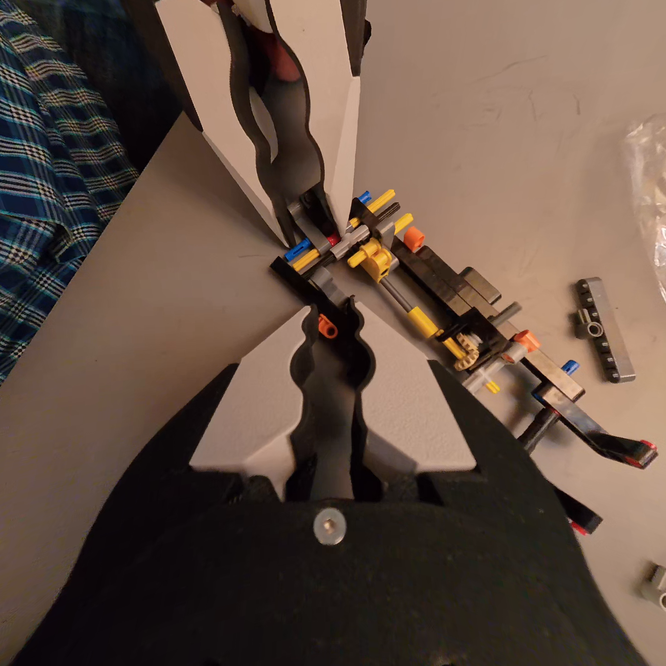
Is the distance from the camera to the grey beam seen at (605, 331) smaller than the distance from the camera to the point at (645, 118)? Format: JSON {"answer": true}
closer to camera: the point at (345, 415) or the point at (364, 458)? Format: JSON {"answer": "point at (364, 458)"}
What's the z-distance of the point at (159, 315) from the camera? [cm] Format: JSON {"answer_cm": 16.0}
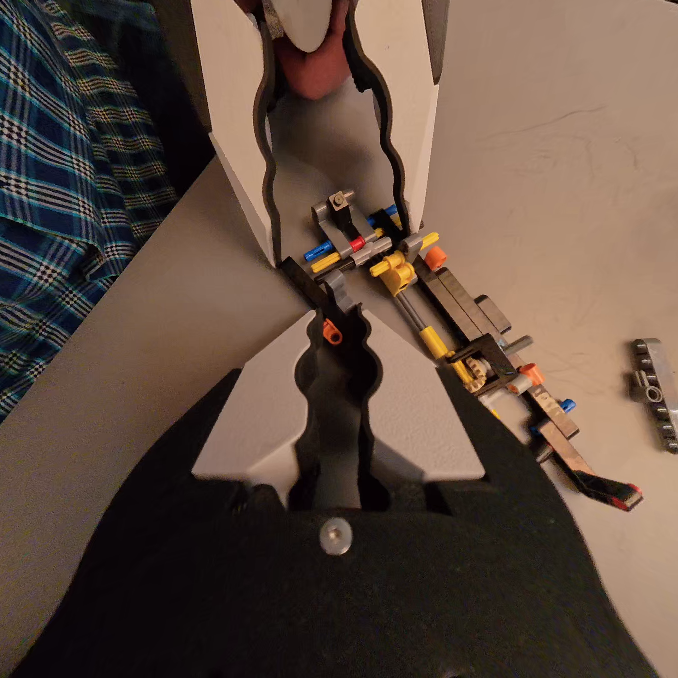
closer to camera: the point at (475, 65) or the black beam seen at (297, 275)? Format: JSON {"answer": "black beam seen at (297, 275)"}
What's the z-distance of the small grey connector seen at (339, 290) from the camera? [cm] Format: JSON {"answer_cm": 14.2}
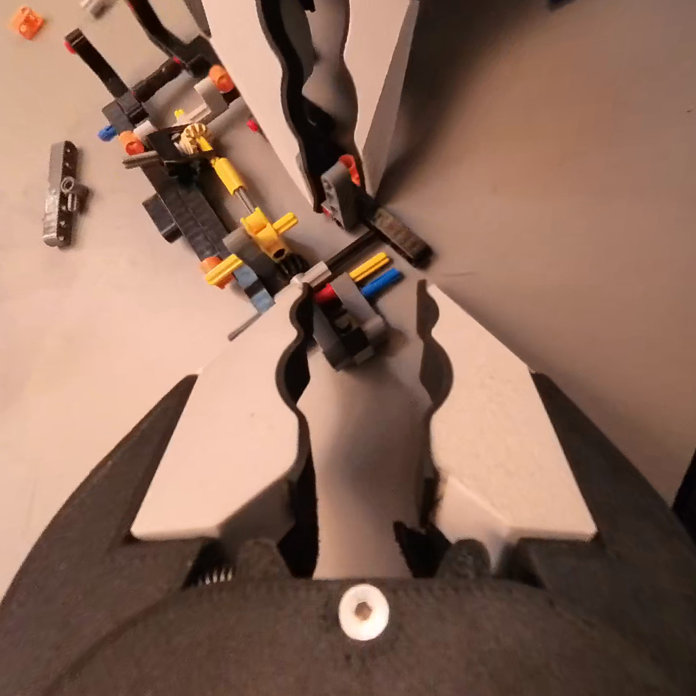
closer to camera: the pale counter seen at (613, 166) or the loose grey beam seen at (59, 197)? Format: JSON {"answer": "pale counter"}
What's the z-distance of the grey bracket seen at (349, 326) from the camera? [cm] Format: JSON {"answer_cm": 14.4}
